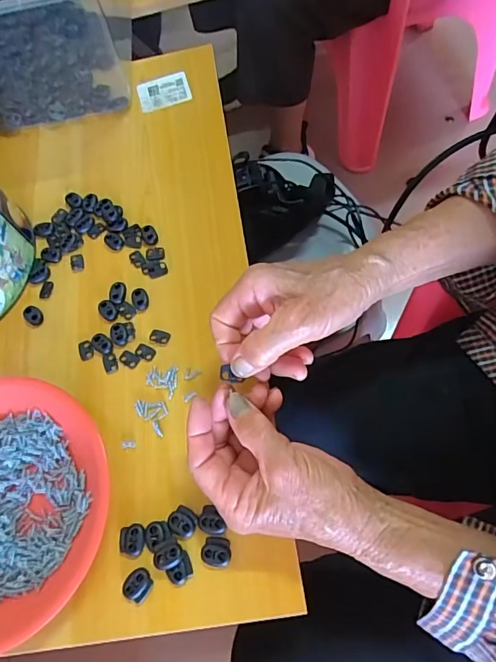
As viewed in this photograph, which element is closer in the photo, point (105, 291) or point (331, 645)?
point (331, 645)

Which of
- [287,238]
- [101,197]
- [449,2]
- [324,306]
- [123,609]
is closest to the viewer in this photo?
[324,306]

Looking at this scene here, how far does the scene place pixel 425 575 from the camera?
0.290 m

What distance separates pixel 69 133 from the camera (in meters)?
0.521

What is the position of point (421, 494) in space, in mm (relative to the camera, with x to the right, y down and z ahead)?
(175, 164, 465)

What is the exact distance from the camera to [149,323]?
0.417 meters

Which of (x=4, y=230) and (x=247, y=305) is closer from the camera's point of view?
(x=247, y=305)

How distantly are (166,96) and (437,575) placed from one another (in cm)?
53.1

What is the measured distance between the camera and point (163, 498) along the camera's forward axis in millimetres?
355

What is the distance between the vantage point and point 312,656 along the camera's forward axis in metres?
0.354

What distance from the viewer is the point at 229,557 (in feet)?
1.092

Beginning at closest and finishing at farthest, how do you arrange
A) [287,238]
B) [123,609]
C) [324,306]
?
[324,306]
[123,609]
[287,238]

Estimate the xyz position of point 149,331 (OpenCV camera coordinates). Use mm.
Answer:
(-89, 1, 414)

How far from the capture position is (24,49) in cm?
56.0

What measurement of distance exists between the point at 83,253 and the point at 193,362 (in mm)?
166

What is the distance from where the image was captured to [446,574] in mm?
287

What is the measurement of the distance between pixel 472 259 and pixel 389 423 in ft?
0.509

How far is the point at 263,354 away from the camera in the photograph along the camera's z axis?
30.2 cm

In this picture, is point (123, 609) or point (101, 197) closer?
point (123, 609)

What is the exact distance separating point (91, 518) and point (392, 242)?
0.979 ft

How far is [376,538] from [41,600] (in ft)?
0.778

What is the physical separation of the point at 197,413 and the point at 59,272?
230 mm

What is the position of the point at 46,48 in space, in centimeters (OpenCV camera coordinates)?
(-24.4, -34.1, 55.9)
